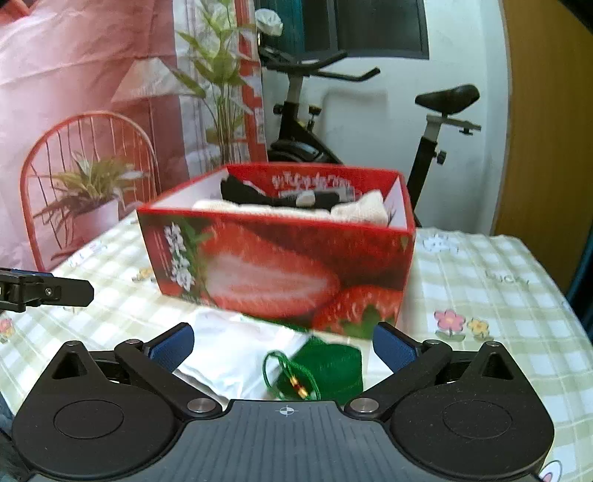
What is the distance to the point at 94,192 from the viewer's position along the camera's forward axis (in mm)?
576

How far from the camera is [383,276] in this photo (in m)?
0.230

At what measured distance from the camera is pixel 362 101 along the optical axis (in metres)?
1.128

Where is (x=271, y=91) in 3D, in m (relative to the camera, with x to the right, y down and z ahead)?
(-0.061, -0.818, 1.175)

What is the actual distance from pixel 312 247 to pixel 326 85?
1.295 metres

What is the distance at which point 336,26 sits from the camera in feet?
3.538

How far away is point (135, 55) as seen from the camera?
1.705 ft

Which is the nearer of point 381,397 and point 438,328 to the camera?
point 381,397

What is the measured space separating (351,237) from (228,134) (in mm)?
851

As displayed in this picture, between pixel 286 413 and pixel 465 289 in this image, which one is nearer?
pixel 286 413

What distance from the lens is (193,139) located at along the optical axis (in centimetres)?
80.2

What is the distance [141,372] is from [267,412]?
0.119 feet

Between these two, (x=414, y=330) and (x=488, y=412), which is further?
(x=414, y=330)

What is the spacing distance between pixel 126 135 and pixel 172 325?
0.584 meters

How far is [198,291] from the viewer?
32.8cm

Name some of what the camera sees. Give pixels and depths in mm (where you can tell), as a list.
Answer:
- green pouch (330, 367)
- strawberry box (282, 274): 267 mm

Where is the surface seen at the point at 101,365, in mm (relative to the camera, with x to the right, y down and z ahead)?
(-57, 34, 68)

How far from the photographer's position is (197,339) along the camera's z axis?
10.98 inches
